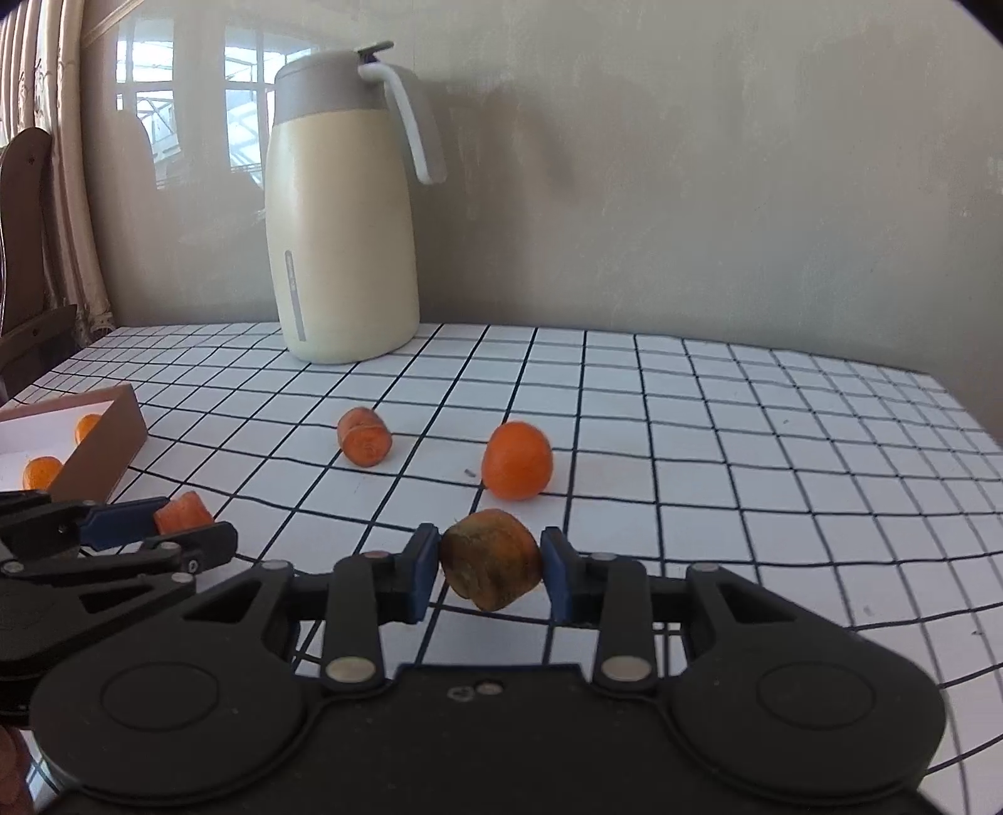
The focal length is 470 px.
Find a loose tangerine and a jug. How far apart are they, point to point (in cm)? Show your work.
Loose tangerine: at (516, 458), depth ≈ 22.7 cm
Jug: at (341, 206), depth ≈ 32.8 cm
Gap in the image plane ≈ 23.1 cm
Depth gap = 32.8 - 22.7 = 10.1 cm
Distance = sqrt(gap in the image plane^2 + depth gap^2) = sqrt(23.1^2 + 10.1^2) = 25.2 cm
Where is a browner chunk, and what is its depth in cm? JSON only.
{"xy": [489, 567], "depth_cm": 12.5}
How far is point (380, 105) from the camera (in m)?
0.31
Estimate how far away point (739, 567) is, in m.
0.19
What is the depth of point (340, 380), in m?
0.37
